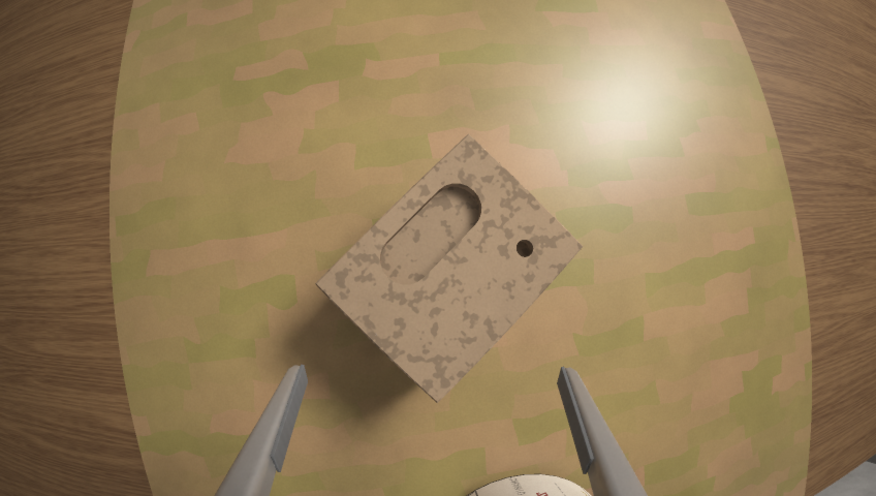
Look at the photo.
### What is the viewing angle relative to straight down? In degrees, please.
roughly 7 deg

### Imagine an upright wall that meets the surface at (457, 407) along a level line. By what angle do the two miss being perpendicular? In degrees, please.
roughly 0 deg

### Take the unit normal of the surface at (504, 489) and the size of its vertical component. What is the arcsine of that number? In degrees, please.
roughly 0 deg

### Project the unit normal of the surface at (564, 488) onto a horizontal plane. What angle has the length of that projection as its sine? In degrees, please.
roughly 90 deg

